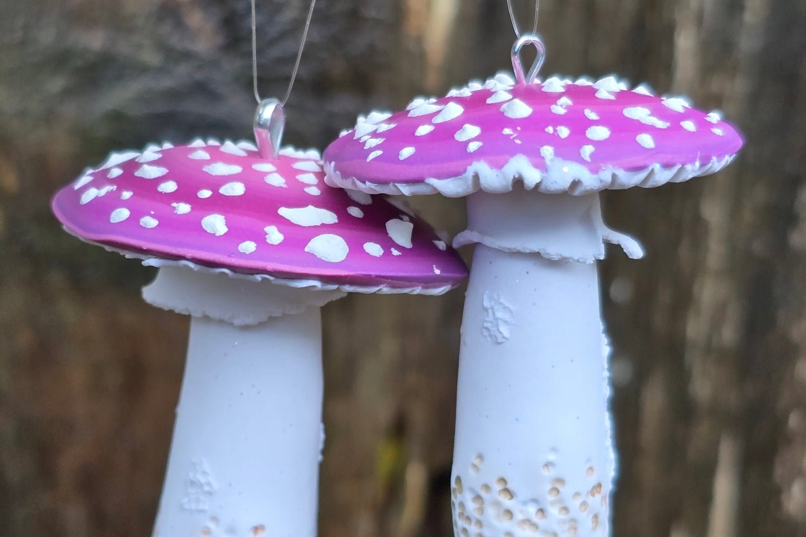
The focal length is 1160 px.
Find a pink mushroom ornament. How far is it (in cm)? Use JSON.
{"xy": [532, 314], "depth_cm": 14.3}
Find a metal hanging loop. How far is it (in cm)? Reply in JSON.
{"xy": [269, 127], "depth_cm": 15.6}
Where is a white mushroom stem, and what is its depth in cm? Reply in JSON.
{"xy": [238, 485], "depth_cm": 15.7}
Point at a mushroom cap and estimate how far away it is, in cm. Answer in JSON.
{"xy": [530, 142], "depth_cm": 12.7}
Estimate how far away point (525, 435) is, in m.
0.14
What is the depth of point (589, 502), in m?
0.15
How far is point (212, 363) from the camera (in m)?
0.16
